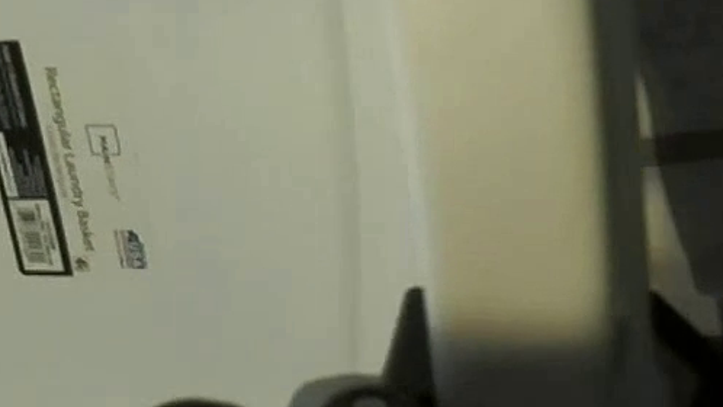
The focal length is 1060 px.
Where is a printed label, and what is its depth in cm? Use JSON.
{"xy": [18, 159], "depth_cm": 44.4}
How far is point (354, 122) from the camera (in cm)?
37.5
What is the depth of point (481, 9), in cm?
13.0
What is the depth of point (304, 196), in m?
0.40
